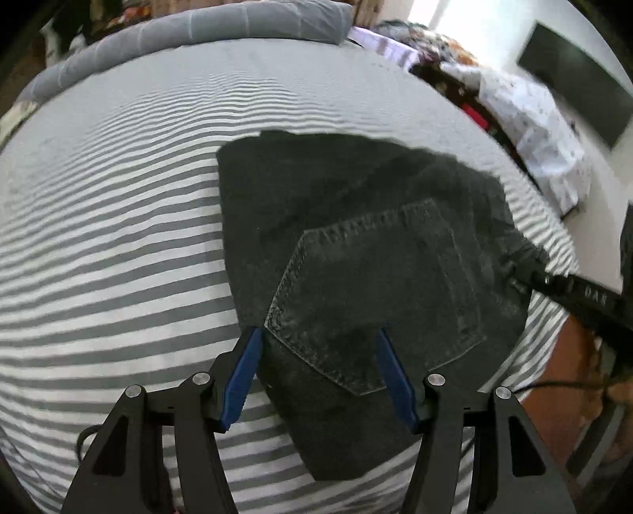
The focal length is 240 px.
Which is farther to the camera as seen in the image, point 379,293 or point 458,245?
point 458,245

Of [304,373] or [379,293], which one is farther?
[379,293]

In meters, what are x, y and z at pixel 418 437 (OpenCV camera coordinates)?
(0.062, 0.105, 0.115)

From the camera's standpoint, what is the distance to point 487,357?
151 mm

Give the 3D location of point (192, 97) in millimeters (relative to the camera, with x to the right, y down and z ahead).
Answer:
(-181, -248, 253)

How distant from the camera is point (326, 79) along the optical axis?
0.36 metres

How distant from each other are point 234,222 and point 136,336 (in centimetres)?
9.7

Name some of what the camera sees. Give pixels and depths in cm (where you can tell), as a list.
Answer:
- striped bed sheet (110,245): 13.3 cm
- black screen (573,82)

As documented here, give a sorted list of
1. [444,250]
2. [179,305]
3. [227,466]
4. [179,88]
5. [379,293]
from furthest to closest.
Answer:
[179,88], [444,250], [379,293], [179,305], [227,466]

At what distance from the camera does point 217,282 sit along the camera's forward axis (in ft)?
0.46

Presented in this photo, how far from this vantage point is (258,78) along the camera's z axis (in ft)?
1.03

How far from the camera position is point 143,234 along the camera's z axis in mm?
144

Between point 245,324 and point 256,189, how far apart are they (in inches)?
3.68

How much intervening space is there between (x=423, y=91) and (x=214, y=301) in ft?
2.43

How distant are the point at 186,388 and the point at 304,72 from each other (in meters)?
0.52

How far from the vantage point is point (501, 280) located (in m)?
0.18

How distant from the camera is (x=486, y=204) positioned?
0.686 ft

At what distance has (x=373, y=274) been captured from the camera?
6.05 inches
